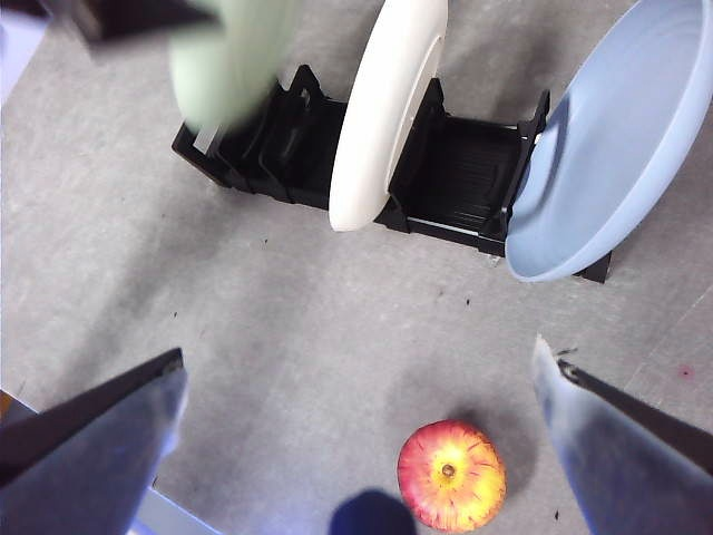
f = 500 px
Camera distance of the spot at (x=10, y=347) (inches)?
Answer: The camera is 23.3 inches from the spot at (x=10, y=347).
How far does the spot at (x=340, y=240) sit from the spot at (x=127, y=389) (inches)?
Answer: The distance is about 15.6 inches.
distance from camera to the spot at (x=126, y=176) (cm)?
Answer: Close to 62.1 centimeters.
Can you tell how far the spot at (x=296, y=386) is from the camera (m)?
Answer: Close to 0.446 meters.
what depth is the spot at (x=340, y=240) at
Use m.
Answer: It's 0.483 meters away.
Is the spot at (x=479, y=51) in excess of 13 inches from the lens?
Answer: Yes
